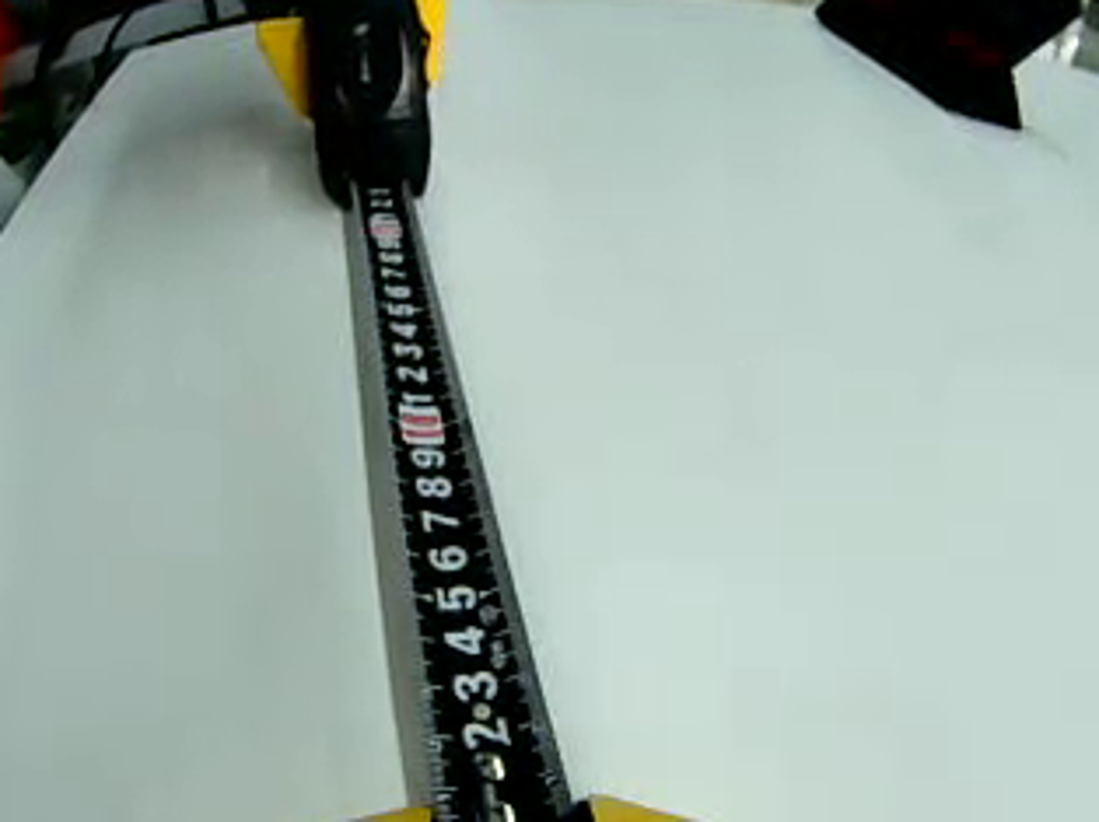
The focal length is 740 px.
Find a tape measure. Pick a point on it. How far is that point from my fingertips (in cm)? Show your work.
Where the fingertips would meet: at (530, 776), depth ≈ 12.5 cm
Tape measure: at (495, 781), depth ≈ 11.4 cm
Ahead = object depth − fingertip depth = 11.4 − 12.5 = -1.1 cm
Right of the fingertips ≈ -0.6 cm
Down from the fingertips ≈ -0.5 cm
Distance = √(ahead² + right² + down²) = √((-1.1)² + (-0.6)² + (-0.5)²) = 1.3 cm
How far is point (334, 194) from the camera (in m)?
0.278
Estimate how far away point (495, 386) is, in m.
0.207
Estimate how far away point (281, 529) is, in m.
0.172
